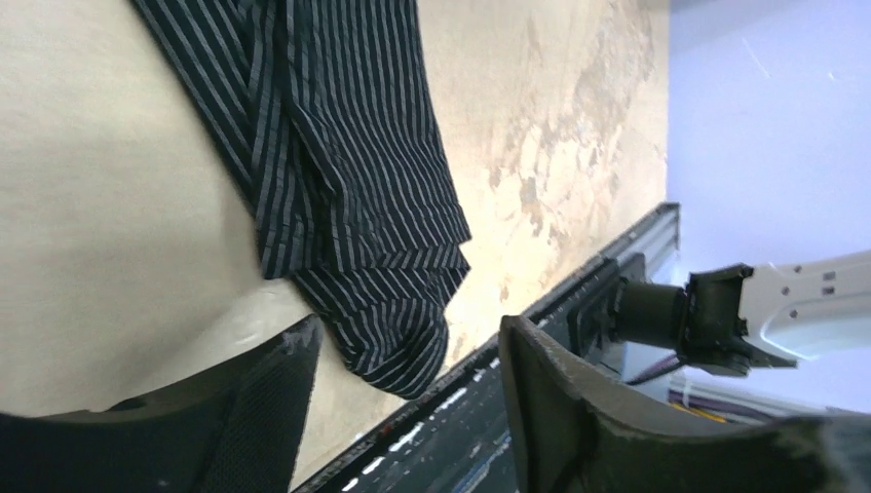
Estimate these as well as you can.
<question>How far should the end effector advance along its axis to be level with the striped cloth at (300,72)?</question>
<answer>I'd say 0.074 m.</answer>
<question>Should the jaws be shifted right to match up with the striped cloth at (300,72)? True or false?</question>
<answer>False</answer>
